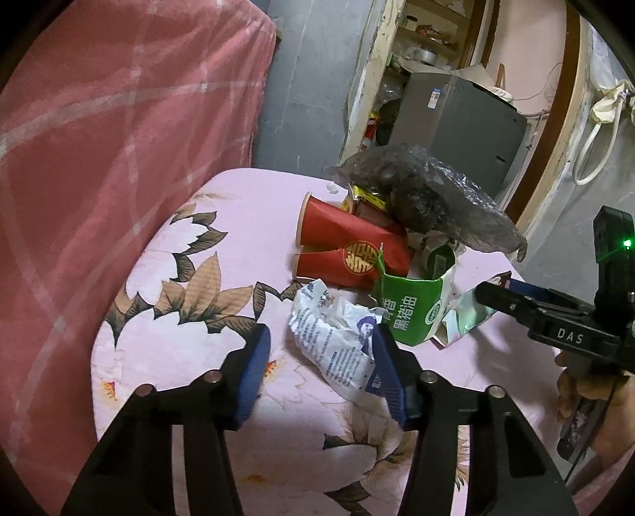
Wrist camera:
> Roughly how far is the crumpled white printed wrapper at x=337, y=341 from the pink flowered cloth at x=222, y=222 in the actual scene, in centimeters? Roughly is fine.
Roughly 16 centimetres
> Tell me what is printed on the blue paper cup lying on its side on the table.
The cups lying on their sides are red, not blue.
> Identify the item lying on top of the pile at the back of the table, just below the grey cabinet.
It is a crumpled dark, translucent plastic bag.
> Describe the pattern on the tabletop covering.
It has large white flowers with brown and dark green leaves on a pale pink background.
